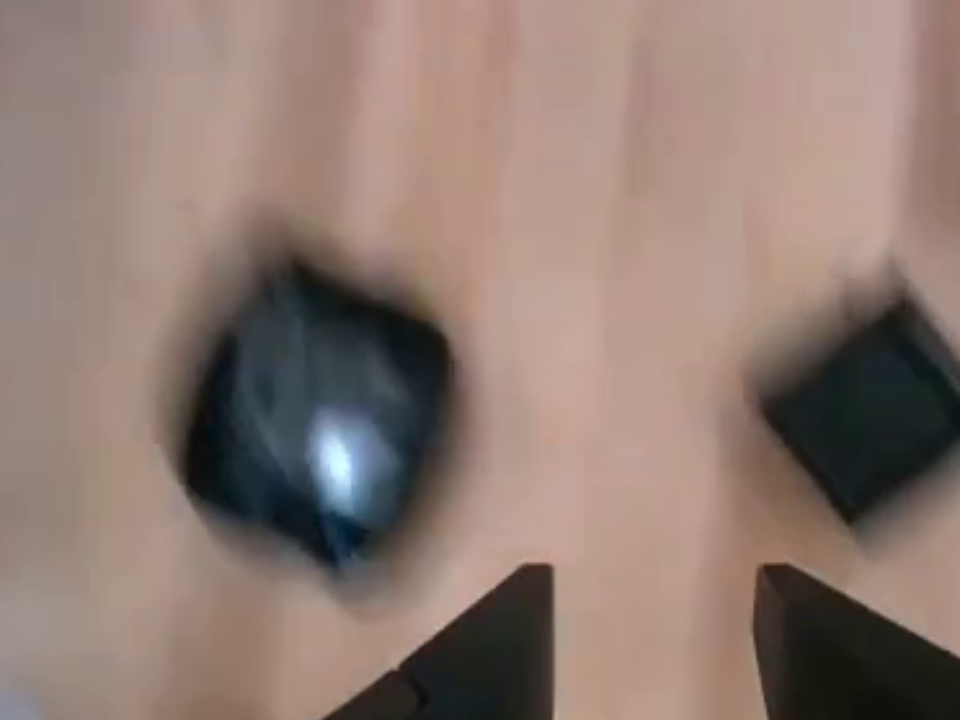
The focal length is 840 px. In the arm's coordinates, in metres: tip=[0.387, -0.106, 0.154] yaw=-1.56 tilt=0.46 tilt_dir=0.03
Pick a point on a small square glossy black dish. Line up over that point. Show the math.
Small square glossy black dish: pixel (878, 411)
Where the gripper would land: (624, 578)
Error right in the image ≈ 0.081 m
Error up in the image ≈ 0.052 m
Image right, in the arm's axes = (cos(yaw), sin(yaw)) = (cos(-1.56), sin(-1.56)) = (0.011, -1.000)
Image up, in the arm's axes = (-sin(yaw), cos(yaw)) = (1.000, 0.011)
Move = error right · image right + error up · image up = 0.081 · (0.011, -1.000) + 0.052 · (1.000, 0.011) = (0.053, -0.080) m
New position = tip + move = (0.387, -0.106) + (0.053, -0.080) = (0.440, -0.186) m
Distance to move = √(0.053² + (-0.080)²) = 0.096 m
Lined up before the move (within 0.02 m)? 0.096 ≥ 0.02, so no
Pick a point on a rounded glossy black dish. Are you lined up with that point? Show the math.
Rounded glossy black dish: pixel (313, 421)
Where the gripper would land: (624, 578)
Error right in the image ≈ -0.093 m
Error up in the image ≈ 0.047 m
Image right, in the arm's axes = (cos(yaw), sin(yaw)) = (cos(-1.56), sin(-1.56)) = (0.011, -1.000)
Image up, in the arm's axes = (-sin(yaw), cos(yaw)) = (1.000, 0.011)
Move = error right · image right + error up · image up = -0.093 · (0.011, -1.000) + 0.047 · (1.000, 0.011) = (0.046, 0.094) m
New position = tip + move = (0.387, -0.106) + (0.046, 0.094) = (0.433, -0.012) m
Distance to move = √(0.046² + 0.094²) = 0.105 m
Lined up (within 0.02 m)? 0.105 ≥ 0.02, so no
